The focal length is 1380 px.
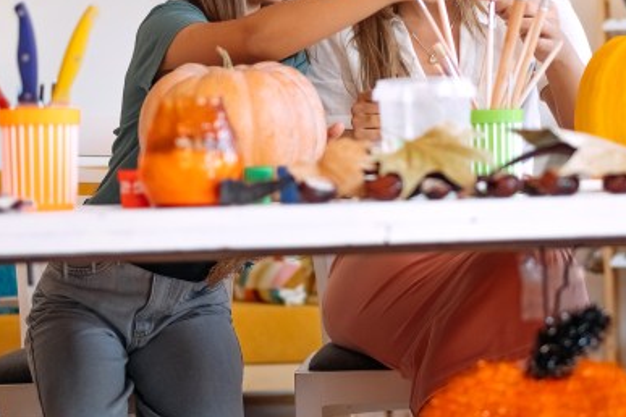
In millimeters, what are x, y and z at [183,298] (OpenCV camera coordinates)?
(-163, 113, 1776)

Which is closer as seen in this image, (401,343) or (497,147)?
(497,147)

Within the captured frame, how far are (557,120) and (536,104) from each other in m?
0.05

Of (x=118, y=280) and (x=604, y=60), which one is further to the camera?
(x=118, y=280)

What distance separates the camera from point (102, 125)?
8.40ft

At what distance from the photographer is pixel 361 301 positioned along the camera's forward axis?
1881mm

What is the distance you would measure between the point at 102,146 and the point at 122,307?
2.74ft

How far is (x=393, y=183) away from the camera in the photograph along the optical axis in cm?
110

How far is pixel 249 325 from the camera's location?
14.4 feet

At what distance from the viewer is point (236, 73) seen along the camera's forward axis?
128cm

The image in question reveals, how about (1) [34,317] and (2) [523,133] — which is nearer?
(2) [523,133]

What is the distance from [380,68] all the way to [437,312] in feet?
1.54

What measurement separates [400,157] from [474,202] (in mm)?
114

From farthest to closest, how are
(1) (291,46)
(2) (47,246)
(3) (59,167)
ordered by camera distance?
(1) (291,46), (3) (59,167), (2) (47,246)

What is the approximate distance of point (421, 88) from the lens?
50.1 inches

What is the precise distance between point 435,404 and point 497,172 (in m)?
0.22

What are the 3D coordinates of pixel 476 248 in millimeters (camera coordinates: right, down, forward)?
(125, 30, 1056)

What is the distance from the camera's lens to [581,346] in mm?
1023

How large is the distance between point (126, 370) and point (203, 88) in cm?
66

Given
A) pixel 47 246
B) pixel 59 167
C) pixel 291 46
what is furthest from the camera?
pixel 291 46

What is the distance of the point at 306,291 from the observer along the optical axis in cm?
448

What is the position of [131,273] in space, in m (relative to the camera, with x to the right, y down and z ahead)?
(-0.22, 0.08, 1.73)

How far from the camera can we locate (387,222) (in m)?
1.02
